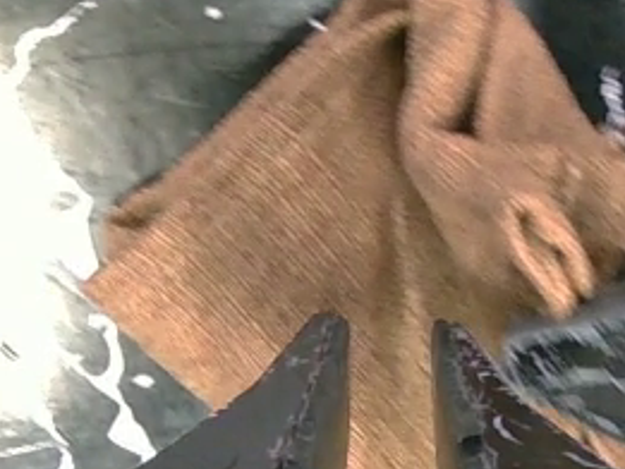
The range from the camera to pixel [365, 87] is 6 inches.
Measured from the camera, the closer of pixel [619, 360] and pixel [307, 443] is pixel [307, 443].
Comparing pixel [496, 269] with pixel [120, 94], the nearer to the camera is pixel [496, 269].
The vector from pixel [25, 156] to pixel [46, 288] has a length of 1 inch.
